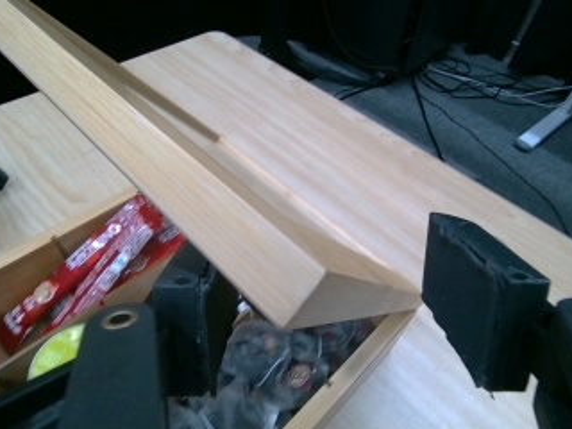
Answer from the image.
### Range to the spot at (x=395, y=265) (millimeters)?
371

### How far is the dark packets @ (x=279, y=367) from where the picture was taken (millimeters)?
243

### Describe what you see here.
Black gripper fingers are near a tilted wooden lid or panel over a wooden box on a light wood table, with red packets and dark wrapped items inside the box and cables on the floor behind.

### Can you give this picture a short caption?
Gripper by an open wooden box

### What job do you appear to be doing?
Apparently opening or closing a wooden box

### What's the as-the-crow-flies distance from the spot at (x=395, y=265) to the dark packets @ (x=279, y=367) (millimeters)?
175

